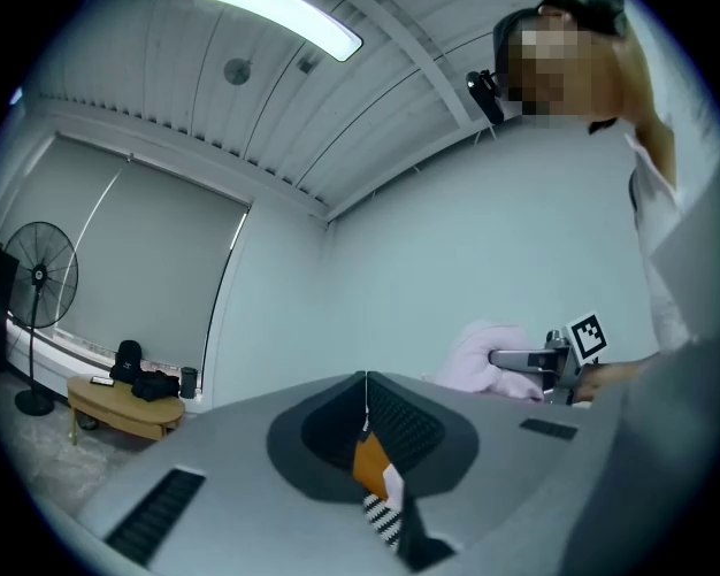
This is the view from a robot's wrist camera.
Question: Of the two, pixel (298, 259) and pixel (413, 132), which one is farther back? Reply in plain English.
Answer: Pixel (298, 259) is deeper.

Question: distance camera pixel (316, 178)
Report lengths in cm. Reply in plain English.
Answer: Pixel (316, 178) sits about 171.6 cm away.

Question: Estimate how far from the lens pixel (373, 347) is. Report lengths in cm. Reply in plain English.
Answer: Close to 120.5 cm.

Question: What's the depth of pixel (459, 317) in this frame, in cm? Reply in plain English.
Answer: Depth: 84.2 cm.

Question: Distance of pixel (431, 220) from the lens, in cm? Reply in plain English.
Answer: Its depth is about 112.5 cm.

